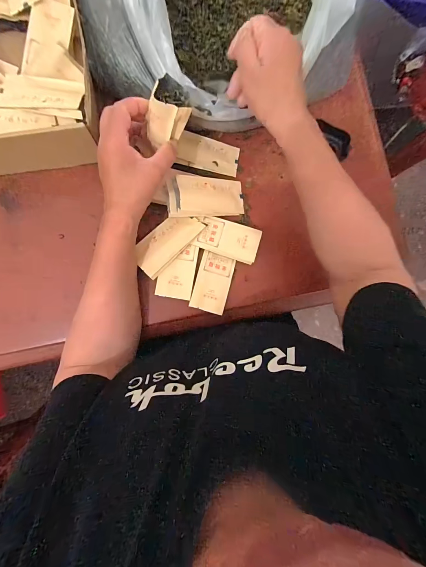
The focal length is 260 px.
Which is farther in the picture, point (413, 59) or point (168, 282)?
point (413, 59)

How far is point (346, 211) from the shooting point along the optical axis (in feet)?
1.018

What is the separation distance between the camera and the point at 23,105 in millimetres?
333

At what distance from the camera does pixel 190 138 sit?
0.392 meters

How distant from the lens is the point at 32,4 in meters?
0.350

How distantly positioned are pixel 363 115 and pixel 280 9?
0.220 m

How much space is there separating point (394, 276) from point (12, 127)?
501 mm

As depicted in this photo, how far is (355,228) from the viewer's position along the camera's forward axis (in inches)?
12.26

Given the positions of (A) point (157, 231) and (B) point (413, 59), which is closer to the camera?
(A) point (157, 231)

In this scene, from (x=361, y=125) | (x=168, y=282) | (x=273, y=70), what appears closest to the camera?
(x=273, y=70)

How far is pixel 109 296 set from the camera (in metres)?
0.330

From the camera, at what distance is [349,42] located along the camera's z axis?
1.257 feet

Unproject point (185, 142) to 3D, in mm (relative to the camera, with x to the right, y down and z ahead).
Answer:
(-41, -208, 389)

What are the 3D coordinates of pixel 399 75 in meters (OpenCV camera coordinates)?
(0.405, -0.452, 0.570)

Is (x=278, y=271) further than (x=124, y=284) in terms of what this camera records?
Yes

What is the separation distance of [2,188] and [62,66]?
19.4 centimetres

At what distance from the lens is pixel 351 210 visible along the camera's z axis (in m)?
0.308

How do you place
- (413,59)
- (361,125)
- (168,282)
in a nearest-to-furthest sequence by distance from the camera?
1. (168,282)
2. (361,125)
3. (413,59)

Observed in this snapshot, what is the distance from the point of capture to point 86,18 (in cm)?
33.5

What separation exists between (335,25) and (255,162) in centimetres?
17.7

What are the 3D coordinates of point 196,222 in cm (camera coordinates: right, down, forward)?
(-2.5, -9.1, 39.3)

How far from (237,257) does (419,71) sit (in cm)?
56.8

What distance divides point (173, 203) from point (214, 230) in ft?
0.234
